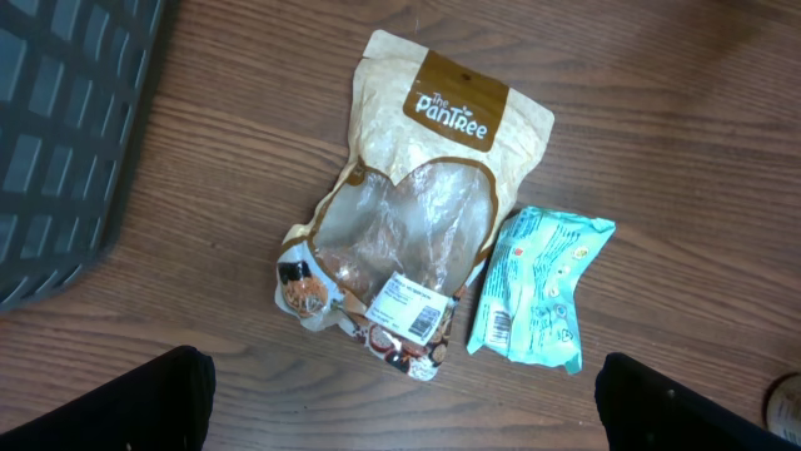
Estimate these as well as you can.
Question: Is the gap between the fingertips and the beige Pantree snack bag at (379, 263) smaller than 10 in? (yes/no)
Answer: yes

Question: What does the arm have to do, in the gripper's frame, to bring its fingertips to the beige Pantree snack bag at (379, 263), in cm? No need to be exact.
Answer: The fingertips will meet the beige Pantree snack bag at (379, 263) after a gripper-frame move of 1 cm to the left, 7 cm down and 17 cm forward.

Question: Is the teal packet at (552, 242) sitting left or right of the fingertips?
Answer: Compared with the jaws, the teal packet at (552, 242) is off to the right.

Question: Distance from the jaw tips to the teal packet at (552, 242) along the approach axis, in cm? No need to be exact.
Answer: Measured along the approach axis, the fingertips are short of the teal packet at (552, 242) by 18 cm.

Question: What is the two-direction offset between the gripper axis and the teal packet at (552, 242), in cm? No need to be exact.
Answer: To line the gripper up with the teal packet at (552, 242) in its own frame, it should move 11 cm to the right and 6 cm down.

